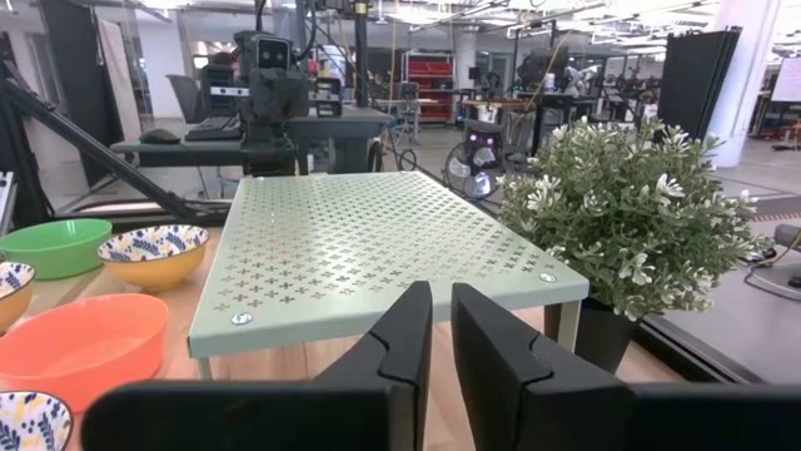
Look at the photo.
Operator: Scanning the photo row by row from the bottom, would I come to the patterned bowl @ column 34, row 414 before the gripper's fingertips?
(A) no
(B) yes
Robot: B
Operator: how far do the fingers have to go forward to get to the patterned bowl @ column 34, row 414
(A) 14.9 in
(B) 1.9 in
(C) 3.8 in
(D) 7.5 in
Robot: C
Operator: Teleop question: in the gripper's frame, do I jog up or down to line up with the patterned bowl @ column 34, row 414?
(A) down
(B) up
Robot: A
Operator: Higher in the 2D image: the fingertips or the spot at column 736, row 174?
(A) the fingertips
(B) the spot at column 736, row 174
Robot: B
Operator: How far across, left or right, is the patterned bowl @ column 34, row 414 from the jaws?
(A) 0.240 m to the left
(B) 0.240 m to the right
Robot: A
